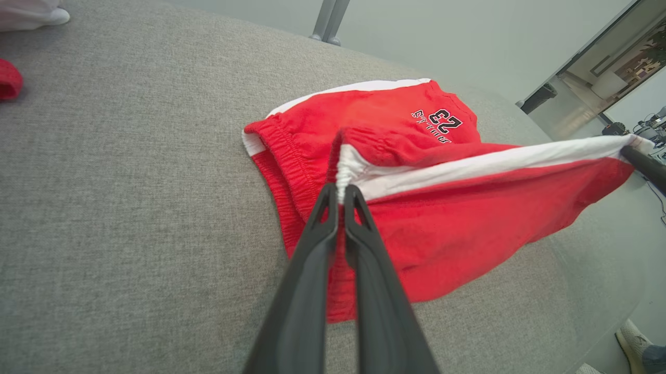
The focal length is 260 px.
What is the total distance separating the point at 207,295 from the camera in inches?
5.24

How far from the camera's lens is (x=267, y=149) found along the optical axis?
7.34 inches

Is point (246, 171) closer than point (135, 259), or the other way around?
point (135, 259)

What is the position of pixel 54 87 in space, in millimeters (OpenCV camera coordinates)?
(-187, -62, 159)

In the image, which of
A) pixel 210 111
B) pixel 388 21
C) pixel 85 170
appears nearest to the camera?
pixel 85 170

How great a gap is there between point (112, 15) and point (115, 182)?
0.191 m

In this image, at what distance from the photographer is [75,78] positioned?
0.554 feet

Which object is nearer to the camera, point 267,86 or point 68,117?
point 68,117

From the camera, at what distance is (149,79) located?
193mm

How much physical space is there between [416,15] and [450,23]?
125 mm

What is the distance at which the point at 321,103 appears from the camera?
21.9 cm

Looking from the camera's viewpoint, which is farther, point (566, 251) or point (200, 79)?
point (566, 251)

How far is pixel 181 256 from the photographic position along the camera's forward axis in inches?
5.39

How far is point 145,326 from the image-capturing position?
4.60 inches

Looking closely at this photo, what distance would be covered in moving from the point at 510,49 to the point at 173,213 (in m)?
1.107

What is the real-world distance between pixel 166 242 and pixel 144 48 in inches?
7.05

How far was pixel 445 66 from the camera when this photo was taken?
2.803 feet

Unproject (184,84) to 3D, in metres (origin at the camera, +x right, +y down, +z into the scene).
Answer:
(-0.120, -0.077, 0.203)

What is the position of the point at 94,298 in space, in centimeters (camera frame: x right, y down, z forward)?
(-11.3, 5.7, 11.4)

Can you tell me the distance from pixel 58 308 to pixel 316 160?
152 mm

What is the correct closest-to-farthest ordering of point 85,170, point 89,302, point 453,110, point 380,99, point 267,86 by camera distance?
point 89,302 → point 85,170 → point 267,86 → point 380,99 → point 453,110

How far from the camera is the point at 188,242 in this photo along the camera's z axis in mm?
142

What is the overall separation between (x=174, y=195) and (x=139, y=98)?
3.38 inches
